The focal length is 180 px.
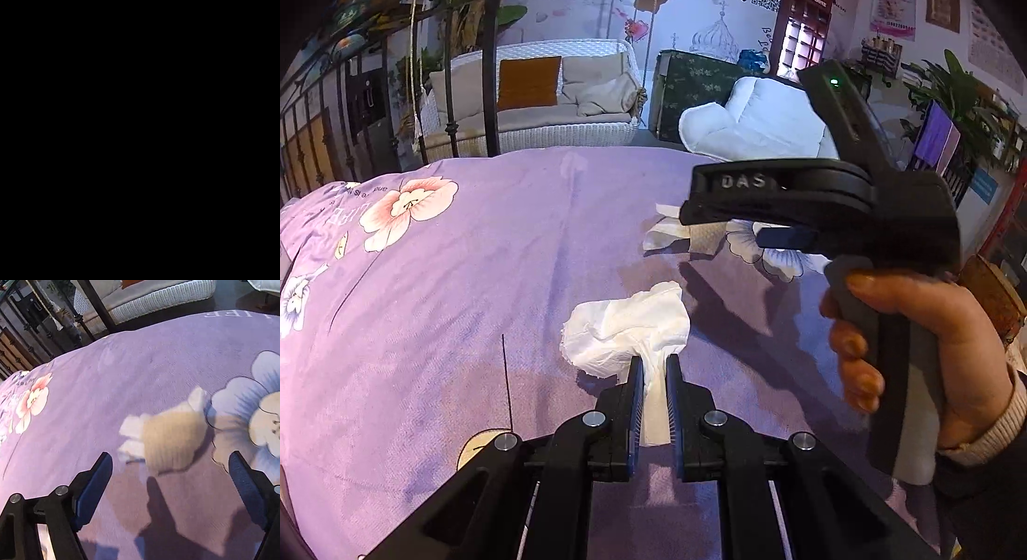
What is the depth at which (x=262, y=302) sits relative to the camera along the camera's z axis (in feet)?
2.837

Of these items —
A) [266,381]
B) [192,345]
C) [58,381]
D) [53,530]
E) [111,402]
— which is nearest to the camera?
[53,530]

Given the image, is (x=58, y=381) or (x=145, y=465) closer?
(x=145, y=465)

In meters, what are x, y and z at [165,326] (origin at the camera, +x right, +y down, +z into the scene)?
(0.032, -0.130, 0.225)

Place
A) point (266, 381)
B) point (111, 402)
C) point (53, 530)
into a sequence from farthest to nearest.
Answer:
1. point (111, 402)
2. point (266, 381)
3. point (53, 530)

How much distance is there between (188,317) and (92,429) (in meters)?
0.196

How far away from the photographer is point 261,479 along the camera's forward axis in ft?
0.235

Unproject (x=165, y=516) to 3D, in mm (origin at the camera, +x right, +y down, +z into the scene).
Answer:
(18, 79, 132)

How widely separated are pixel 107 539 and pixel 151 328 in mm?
268

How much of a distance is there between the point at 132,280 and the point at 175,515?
1.636m

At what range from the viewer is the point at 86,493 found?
0.082m

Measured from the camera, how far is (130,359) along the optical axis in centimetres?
22.9

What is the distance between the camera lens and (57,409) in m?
0.273

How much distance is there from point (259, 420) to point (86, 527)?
0.633ft

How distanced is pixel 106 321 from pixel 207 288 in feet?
2.138

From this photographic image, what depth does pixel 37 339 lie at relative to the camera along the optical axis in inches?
33.15

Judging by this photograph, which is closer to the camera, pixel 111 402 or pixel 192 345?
pixel 192 345

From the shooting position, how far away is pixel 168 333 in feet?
0.708

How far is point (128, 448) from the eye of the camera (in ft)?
0.496

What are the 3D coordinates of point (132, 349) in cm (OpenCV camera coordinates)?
(-1.2, -9.6, 23.6)

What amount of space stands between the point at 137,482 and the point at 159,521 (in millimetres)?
41

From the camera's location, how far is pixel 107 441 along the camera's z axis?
19.4 cm
